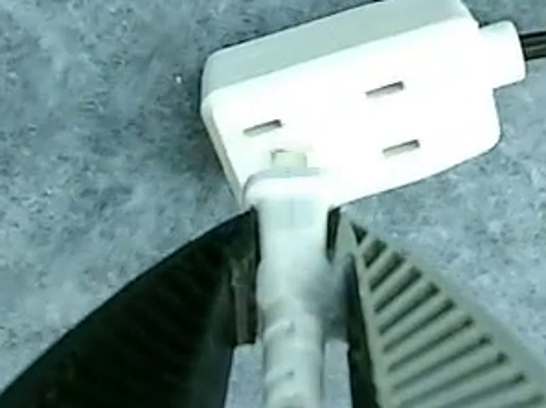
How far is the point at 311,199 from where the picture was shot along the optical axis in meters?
0.14

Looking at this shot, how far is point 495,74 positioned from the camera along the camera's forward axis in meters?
0.15

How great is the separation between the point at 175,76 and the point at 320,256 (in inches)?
1.96

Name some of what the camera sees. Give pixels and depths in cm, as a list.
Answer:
- white two-prong plug [293,328]: 12.7 cm
- white rectangular outlet block [359,98]: 14.4 cm

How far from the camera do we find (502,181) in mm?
175

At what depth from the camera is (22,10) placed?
0.496ft

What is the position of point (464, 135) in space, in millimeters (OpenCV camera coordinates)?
(35, -12, 149)

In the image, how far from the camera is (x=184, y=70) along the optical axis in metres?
0.16

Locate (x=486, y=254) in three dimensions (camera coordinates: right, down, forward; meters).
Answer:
(0.047, 0.011, 0.184)

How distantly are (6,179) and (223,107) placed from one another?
0.05m

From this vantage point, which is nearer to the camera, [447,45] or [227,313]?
[227,313]

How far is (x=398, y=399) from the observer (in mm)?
94

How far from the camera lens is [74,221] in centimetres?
17.5

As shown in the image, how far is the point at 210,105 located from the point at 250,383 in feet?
0.27

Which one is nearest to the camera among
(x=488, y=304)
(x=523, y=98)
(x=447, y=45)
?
(x=447, y=45)

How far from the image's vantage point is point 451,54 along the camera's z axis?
142mm

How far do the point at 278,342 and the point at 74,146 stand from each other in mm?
64

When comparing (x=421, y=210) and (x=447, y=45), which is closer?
(x=447, y=45)
